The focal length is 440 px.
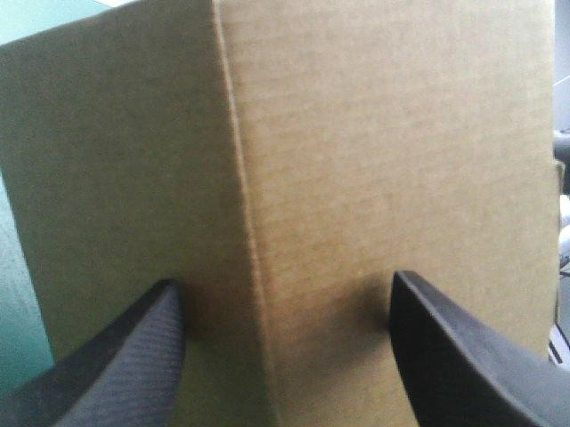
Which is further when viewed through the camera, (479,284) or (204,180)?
(479,284)

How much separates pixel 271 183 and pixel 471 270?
81 millimetres

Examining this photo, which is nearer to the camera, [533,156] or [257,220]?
[257,220]

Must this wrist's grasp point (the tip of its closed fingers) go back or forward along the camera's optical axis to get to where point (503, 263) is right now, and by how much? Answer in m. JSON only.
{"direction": "forward", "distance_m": 0.033}

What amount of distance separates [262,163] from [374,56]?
0.042 m

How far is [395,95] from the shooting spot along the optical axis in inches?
4.70

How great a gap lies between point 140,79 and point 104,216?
1.70 inches

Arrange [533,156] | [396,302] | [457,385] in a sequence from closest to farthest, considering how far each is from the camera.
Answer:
[457,385] → [396,302] → [533,156]

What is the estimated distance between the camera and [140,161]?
0.114 metres

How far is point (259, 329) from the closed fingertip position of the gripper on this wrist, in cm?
1.4

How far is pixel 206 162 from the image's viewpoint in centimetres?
10.4

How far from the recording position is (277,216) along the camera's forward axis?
10.5cm

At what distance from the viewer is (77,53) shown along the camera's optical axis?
0.116 metres

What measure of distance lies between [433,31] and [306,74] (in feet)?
0.145

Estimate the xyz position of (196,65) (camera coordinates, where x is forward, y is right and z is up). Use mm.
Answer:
(98, -19, 28)

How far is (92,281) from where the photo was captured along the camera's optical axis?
139 millimetres

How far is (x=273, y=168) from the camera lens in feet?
0.339

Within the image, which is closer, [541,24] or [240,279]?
[240,279]

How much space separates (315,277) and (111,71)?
0.073 m

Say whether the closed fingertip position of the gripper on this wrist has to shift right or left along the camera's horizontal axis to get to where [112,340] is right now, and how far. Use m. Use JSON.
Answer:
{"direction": "left", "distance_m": 0.034}

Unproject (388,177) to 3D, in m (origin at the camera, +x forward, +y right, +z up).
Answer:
(0.121, 0.029, 0.004)

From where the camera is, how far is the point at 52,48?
0.393 feet

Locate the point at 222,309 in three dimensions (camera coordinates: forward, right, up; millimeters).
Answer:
(113, -15, -30)

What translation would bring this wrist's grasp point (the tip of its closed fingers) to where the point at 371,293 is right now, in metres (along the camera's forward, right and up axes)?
(0.003, 0.024, 0.003)

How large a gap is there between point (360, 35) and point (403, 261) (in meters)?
0.064

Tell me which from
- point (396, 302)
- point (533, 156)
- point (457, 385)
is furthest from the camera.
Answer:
point (533, 156)

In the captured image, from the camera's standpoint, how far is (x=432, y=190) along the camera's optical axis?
5.15 inches
